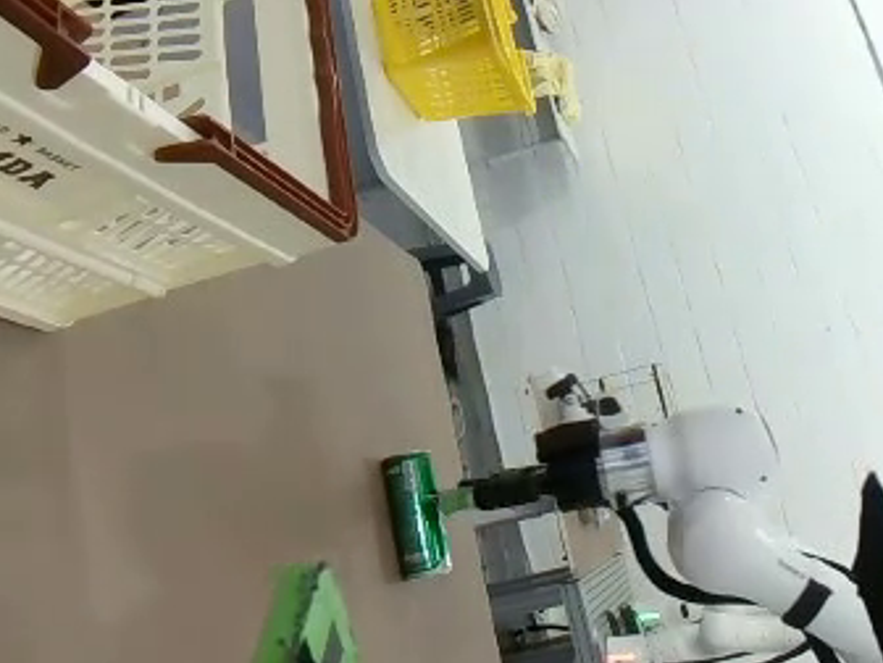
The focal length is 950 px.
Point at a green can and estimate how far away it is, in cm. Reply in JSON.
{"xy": [411, 480], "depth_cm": 97.9}
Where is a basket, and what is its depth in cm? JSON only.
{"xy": [445, 11], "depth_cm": 141.8}
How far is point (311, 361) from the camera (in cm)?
88.2
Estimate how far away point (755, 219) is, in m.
4.381
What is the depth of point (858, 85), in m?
4.280
